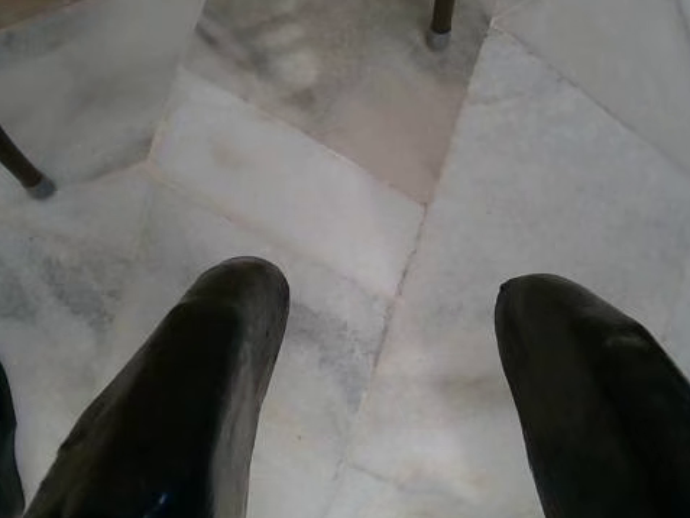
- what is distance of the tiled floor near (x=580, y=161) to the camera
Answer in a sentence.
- Relative to the camera, the tiled floor near (x=580, y=161) sits at a depth of 69.8 cm.
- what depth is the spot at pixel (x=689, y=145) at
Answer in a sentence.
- Looking through the camera, the spot at pixel (x=689, y=145) is about 71.6 cm away.
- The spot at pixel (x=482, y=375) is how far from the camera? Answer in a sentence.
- The distance between the lens and the spot at pixel (x=482, y=375) is 67.8 cm.
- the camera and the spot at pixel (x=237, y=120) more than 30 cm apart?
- Yes.
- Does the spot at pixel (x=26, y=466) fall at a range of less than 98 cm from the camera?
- Yes.
